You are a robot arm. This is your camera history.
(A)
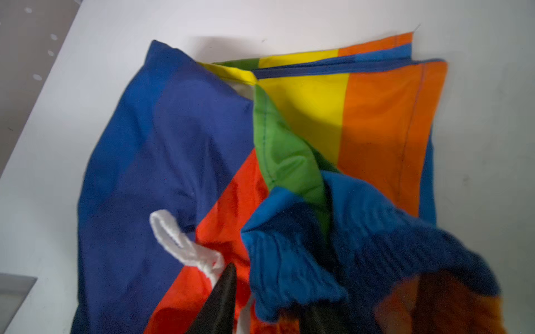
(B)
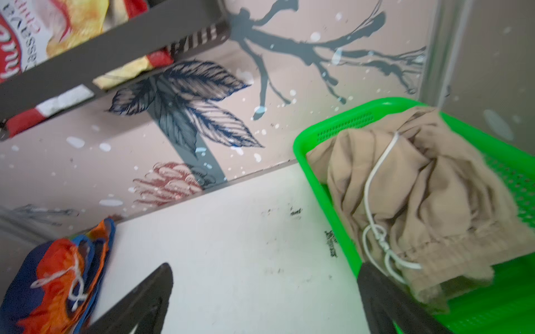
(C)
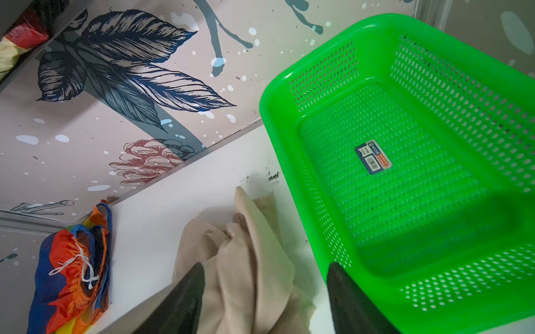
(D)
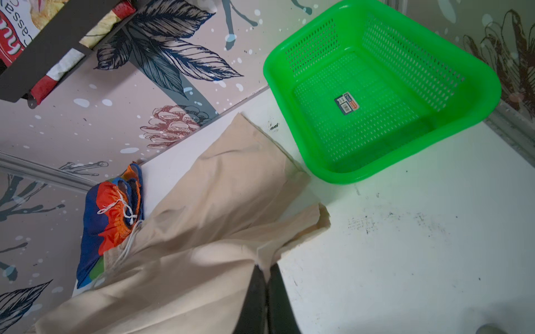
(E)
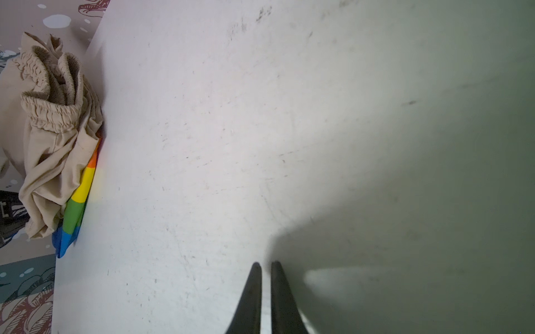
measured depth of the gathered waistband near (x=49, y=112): 10 inches
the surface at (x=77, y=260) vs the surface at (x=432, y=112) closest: the surface at (x=432, y=112)
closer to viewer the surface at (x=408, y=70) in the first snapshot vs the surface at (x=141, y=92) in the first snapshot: the surface at (x=408, y=70) in the first snapshot
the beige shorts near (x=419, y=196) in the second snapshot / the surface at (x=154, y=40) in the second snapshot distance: 16 inches
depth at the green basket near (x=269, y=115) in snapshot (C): 13 inches
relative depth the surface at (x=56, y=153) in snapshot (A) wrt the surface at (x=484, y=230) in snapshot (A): 6 inches
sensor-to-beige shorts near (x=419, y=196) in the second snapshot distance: 11 inches
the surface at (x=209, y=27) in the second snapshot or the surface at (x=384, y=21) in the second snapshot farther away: the surface at (x=384, y=21) in the second snapshot
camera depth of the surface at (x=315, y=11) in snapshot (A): 7 inches
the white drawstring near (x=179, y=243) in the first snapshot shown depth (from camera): 4 inches
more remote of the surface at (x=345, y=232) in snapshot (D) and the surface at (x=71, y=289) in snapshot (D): the surface at (x=71, y=289) in snapshot (D)
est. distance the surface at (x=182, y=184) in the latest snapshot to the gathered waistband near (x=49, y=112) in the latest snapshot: 11 inches
